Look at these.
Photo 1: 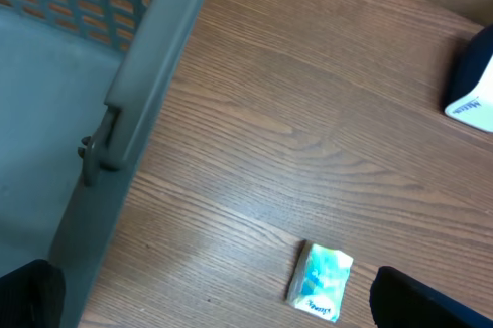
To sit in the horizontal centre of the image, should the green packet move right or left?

Left.

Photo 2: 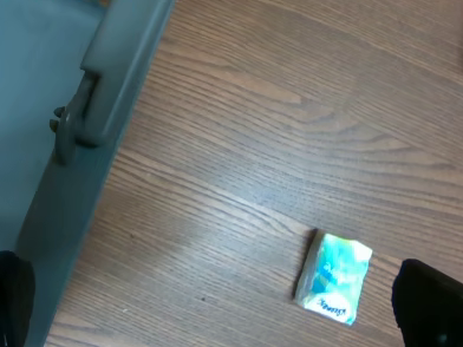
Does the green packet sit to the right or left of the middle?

Right.

